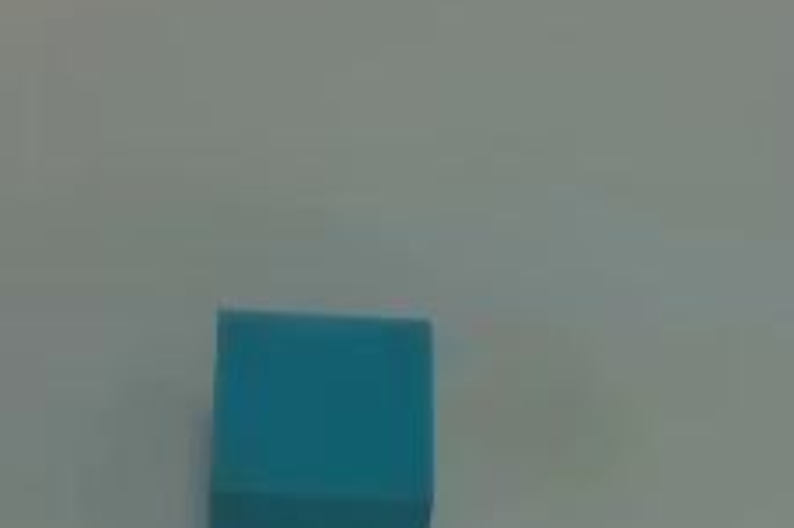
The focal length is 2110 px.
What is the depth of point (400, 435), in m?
0.368
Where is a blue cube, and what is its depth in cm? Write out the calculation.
Location: (323, 400)
Endpoints: (215, 457), (432, 464)
Size in the image = √((432 − 215)² + (464 − 457)²) = 217 px
True size ≈ 3.7 cm
Depth = focal length × true size / size in the image = 2110 × 3.7 / 217 = 36.0 cm
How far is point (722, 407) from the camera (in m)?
0.429
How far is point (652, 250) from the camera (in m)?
0.453
